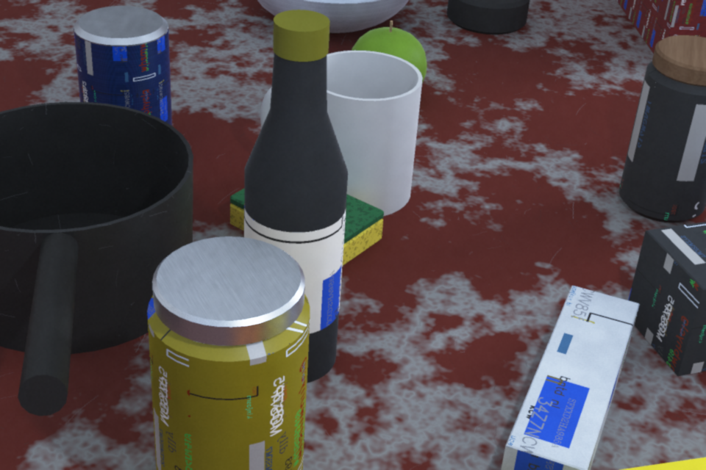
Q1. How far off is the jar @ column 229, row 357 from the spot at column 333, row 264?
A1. ~153 mm

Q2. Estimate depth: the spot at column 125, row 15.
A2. ~876 mm

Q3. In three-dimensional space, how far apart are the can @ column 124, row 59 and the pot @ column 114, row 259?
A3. ~236 mm

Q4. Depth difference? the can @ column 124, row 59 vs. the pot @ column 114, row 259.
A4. ~179 mm

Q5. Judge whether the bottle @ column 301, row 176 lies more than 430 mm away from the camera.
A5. Yes

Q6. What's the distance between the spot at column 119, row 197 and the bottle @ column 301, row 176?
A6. ~257 mm

